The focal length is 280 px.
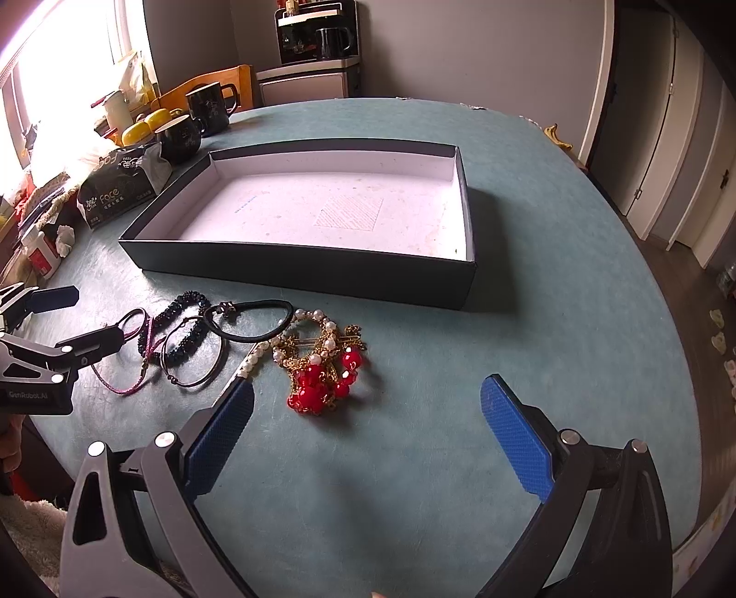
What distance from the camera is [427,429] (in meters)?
0.129

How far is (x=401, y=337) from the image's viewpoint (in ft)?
0.531

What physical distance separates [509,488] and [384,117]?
53.0 cm

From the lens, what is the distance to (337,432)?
13.0cm

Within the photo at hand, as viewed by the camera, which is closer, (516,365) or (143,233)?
(516,365)

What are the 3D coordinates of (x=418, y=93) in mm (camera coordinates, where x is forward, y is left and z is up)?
(1133, -278, 1055)

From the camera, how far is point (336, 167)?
279 mm

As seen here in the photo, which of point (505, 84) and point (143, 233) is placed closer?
point (143, 233)

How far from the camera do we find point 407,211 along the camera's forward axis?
0.231 metres

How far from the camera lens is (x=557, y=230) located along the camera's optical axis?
0.718 ft

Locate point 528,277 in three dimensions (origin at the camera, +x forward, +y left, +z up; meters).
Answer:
(0.184, -0.122, 0.018)

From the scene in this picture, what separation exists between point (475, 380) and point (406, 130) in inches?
15.02

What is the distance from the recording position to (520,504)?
0.097m

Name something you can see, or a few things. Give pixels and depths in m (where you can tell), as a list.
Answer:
- chair (244, 86): 0.600 m
- red-bead gold chain (322, 387)
- cabinet (305, 89): 0.914 m

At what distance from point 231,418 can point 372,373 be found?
82 mm

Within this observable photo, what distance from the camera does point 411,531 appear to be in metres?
0.097

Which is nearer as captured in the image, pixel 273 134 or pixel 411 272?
pixel 411 272
